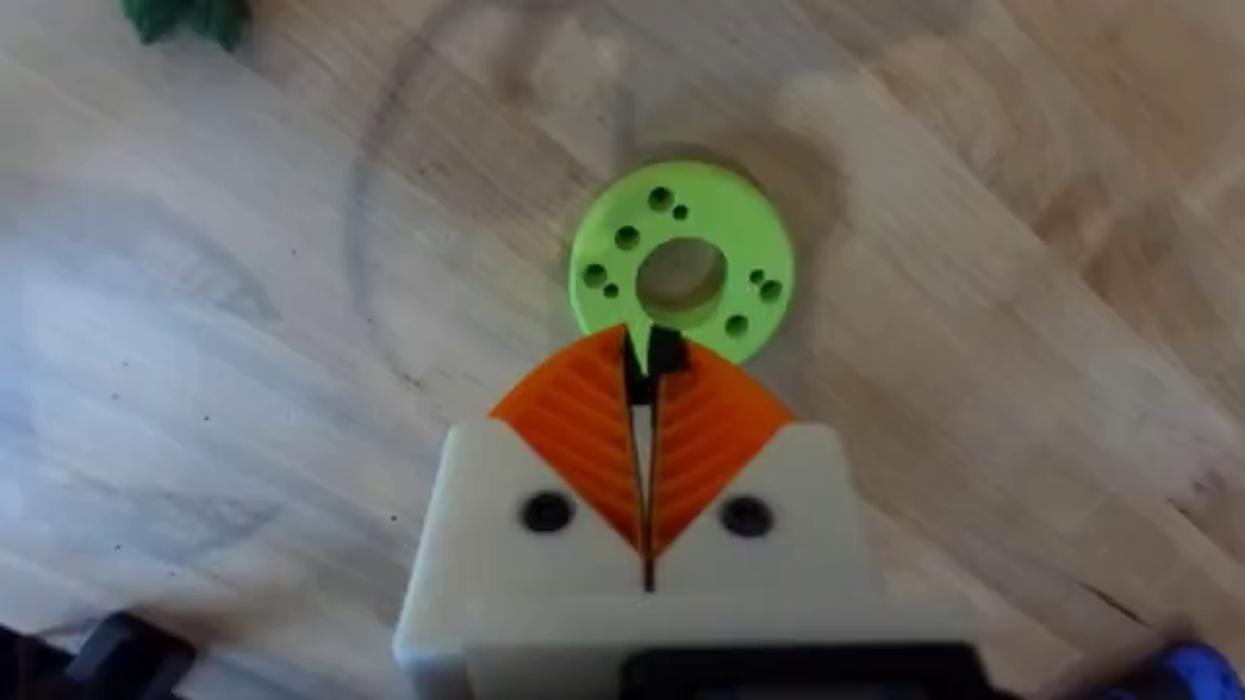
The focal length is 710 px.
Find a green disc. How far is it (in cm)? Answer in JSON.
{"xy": [681, 201], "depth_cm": 26.7}
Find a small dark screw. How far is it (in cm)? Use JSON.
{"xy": [746, 514], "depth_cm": 13.7}
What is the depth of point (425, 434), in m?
0.318
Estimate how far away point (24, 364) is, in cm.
29.2
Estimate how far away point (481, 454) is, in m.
0.152
